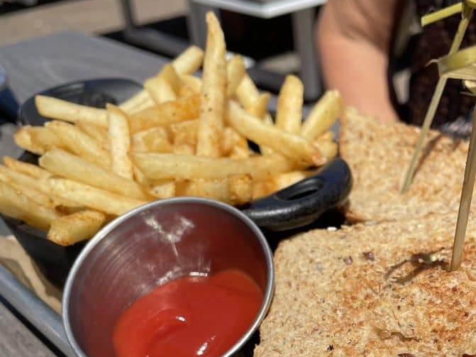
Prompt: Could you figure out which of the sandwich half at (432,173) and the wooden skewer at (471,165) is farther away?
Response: Of the sandwich half at (432,173) and the wooden skewer at (471,165), the one sitting further away is the sandwich half.

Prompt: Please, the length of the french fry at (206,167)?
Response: The object referred to as the french fry at (206,167) is roughly 66 mm long.

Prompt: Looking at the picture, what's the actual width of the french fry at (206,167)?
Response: For the french fry at (206,167), the width is 10 mm.

